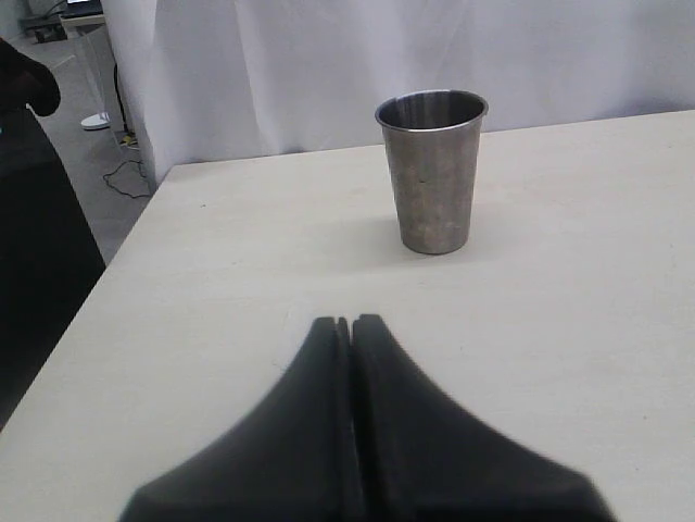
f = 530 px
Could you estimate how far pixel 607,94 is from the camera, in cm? 67.0
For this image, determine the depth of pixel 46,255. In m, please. 0.514
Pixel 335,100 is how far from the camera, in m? 0.671
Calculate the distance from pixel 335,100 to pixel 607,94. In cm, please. 33.9
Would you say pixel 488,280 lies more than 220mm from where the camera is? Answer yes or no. yes
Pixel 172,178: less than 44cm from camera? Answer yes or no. no
